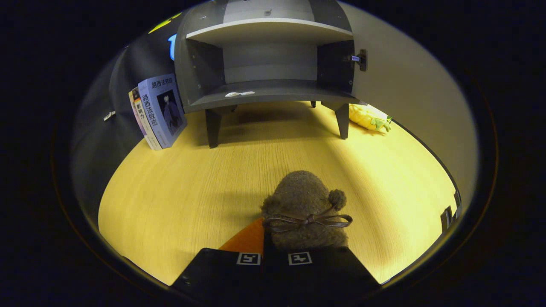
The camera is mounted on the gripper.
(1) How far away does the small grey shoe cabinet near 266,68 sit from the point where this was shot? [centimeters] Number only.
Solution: 41.2
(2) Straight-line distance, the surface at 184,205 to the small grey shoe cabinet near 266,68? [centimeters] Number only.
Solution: 54.0
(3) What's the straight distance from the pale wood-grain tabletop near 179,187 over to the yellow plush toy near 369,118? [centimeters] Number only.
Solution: 52.6
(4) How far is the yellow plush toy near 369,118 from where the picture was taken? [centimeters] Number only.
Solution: 33.4
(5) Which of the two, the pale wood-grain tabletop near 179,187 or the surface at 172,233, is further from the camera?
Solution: pale wood-grain tabletop near 179,187
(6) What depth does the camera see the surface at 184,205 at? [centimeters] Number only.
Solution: 19.5
